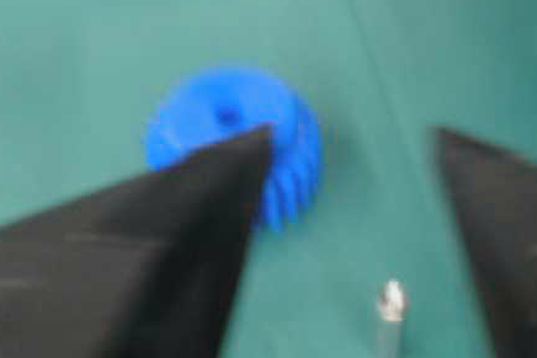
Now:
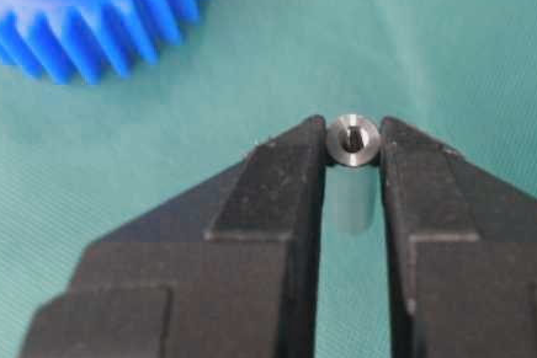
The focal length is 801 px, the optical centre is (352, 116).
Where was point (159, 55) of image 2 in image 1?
[283, 229]
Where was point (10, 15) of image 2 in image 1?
hidden
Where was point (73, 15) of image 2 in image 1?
hidden
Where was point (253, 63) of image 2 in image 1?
[345, 238]
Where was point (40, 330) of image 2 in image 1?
on the gripper
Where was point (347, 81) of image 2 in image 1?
[408, 254]
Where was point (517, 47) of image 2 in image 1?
hidden
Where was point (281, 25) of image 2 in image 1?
[365, 214]
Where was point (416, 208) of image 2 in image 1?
on the gripper
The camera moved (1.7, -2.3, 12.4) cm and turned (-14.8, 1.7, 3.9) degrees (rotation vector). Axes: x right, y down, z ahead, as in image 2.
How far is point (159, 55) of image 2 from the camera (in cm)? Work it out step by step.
Match in image 1: (283, 229)
Lens distortion: small
Without the rotation = (283, 229) rotated by (14.8, -1.7, -3.9) degrees = (260, 26)
Shift in x = 260 − 159 = 101 px
Pixels from centre = 260 − 352 = -92 px
Depth = (focal length × move right − pixels from centre × move ahead) / shift = (801 × 1.7 − (-92) × 12.4) / 101 = (1361.7 − (-1140.8)) / 101 = 2502.5 / 101 = 24.8 cm
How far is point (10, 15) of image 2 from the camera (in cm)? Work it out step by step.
Match in image 1: hidden, so can't triangulate
Depth by eye ≈ 21.8 cm
